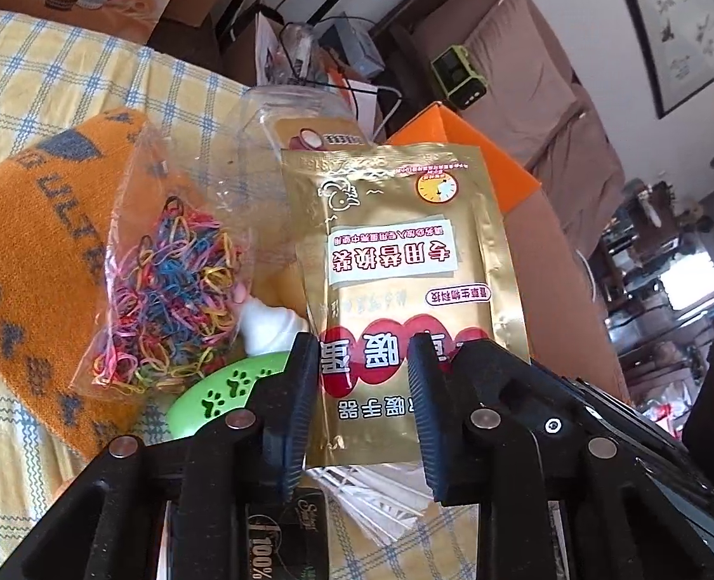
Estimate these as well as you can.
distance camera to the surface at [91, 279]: 122 mm
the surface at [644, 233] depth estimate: 2408 mm
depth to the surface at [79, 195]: 118 mm
